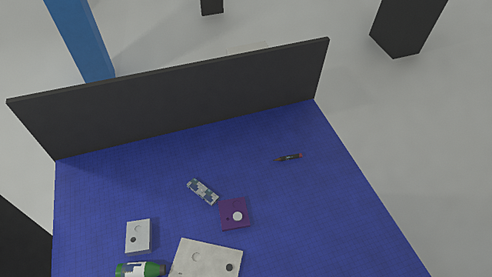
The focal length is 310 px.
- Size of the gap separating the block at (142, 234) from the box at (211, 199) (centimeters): 16.5
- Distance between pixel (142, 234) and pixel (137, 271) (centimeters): 11.3
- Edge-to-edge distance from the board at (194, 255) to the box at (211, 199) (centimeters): 12.6
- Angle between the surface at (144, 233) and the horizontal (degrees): 1
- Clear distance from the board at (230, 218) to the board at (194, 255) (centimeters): 4.9
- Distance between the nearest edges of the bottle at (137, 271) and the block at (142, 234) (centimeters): 2.7
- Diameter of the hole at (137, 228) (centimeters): 2.0
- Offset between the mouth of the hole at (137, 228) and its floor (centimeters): 0.4
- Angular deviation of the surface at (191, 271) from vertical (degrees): 90
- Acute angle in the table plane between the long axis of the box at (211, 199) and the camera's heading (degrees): 53
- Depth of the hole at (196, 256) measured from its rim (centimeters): 0.6
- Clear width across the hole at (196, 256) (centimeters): 2.6
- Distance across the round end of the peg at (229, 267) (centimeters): 2.0
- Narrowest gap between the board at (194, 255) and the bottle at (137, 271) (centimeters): 0.9
